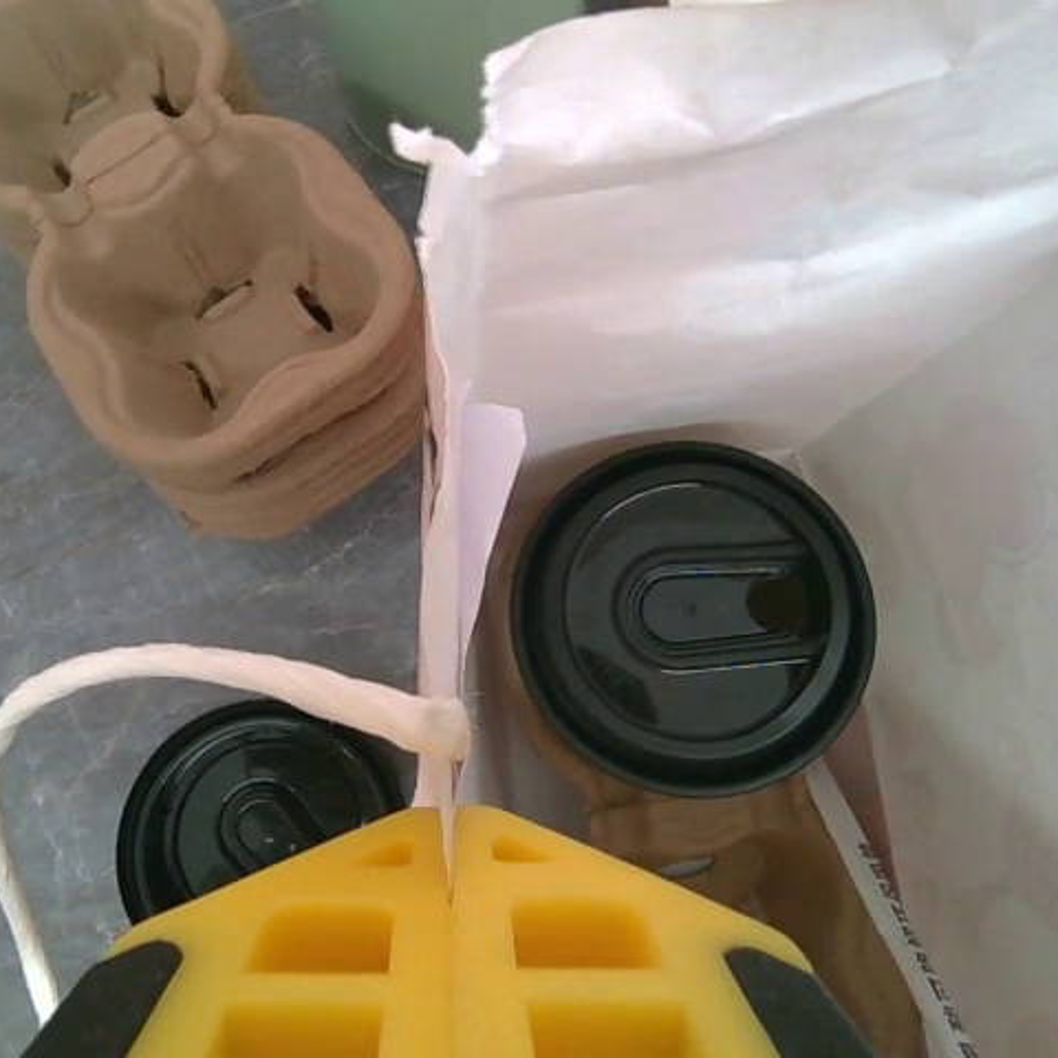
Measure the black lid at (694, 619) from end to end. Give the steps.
Physical span ~ 8.3 cm
Edge pixels: (512, 619), (873, 619)
Span in the image = 873 - 512 = 361 px
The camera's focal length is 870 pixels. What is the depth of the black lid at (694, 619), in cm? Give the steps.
Depth = focal length * physical span / span in the image = 870 * 8.3 / 361 = 20.0 cm
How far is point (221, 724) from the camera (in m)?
0.272
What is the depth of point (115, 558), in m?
0.350
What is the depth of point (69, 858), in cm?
32.9
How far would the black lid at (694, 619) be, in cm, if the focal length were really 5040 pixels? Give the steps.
Depth = focal length * physical span / span in the image = 5040 * 8.3 / 361 = 115.9 cm
